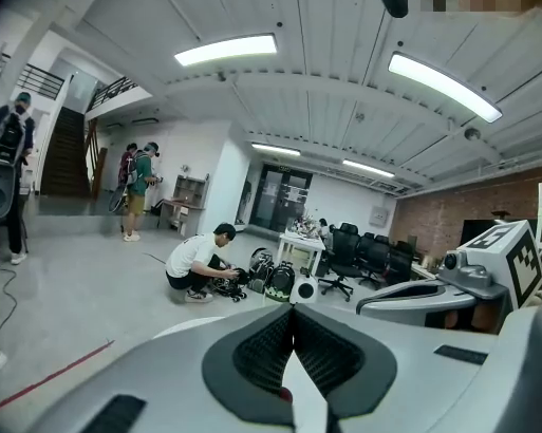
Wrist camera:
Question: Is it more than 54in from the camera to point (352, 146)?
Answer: yep

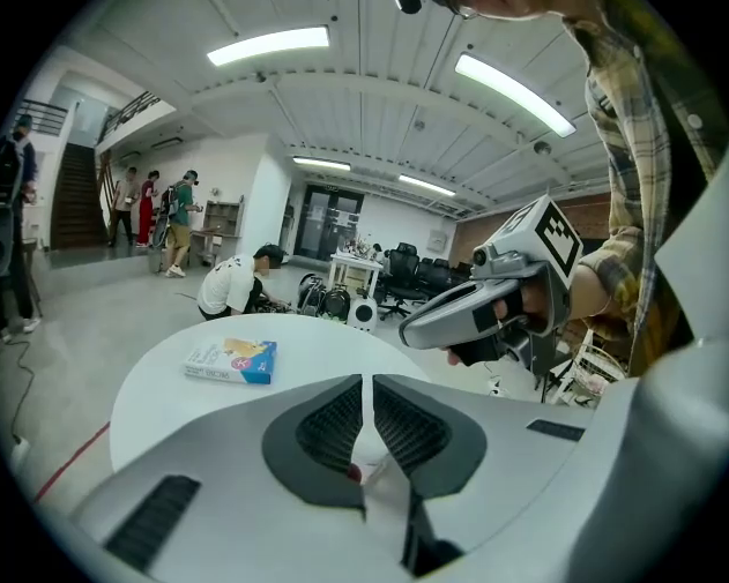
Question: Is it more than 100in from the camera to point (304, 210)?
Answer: yep

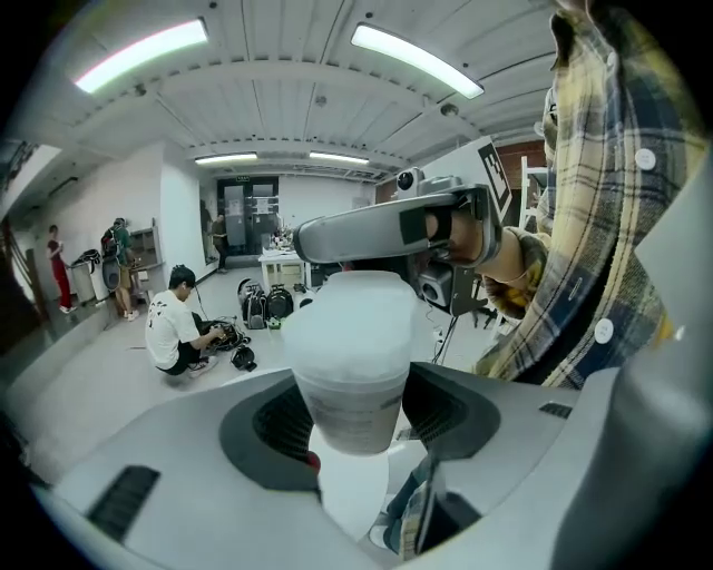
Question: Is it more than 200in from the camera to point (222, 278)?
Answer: nope

